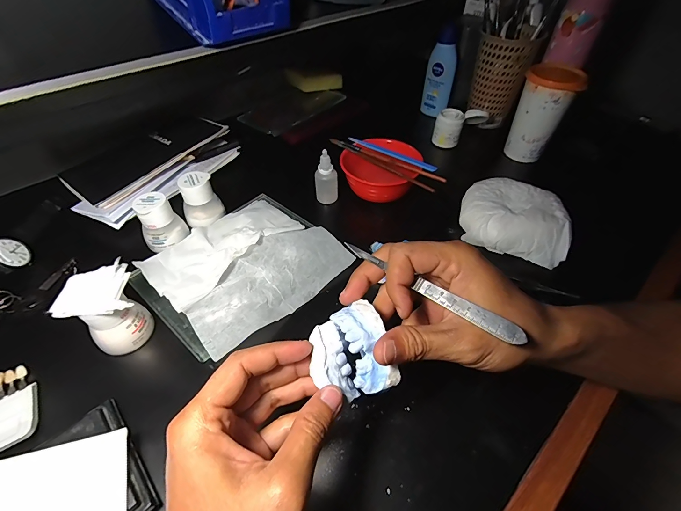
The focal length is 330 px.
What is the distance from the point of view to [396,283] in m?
0.223

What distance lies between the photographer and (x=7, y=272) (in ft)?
1.200

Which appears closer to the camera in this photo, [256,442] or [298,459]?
[298,459]

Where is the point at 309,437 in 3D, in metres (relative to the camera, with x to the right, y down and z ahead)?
(-0.017, 0.100, 0.181)

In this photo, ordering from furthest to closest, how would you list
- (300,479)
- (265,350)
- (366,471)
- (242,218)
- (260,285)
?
(242,218)
(260,285)
(366,471)
(265,350)
(300,479)

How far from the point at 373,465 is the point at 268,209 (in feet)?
1.020

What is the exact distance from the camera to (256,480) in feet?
0.538

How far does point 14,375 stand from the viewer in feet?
0.974

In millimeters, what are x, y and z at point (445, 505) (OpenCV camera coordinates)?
(76, 181, 239)

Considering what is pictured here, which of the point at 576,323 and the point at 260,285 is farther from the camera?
the point at 260,285

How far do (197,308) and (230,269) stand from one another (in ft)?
0.190

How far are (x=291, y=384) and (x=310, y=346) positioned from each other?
3.2cm

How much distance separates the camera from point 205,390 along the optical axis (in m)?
0.187

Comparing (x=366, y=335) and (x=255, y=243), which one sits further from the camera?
(x=255, y=243)

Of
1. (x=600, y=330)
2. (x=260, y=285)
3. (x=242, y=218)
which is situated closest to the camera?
(x=600, y=330)

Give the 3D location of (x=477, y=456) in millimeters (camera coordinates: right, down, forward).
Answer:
(107, 157, 257)

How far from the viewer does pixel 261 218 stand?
417 millimetres

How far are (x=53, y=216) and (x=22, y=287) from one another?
0.368 ft

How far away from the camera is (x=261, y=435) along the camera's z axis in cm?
21.8

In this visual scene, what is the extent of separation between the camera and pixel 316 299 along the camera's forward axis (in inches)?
14.20

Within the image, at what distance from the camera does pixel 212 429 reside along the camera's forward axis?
0.174m

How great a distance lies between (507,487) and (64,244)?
0.544 meters

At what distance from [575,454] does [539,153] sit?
42.1 cm
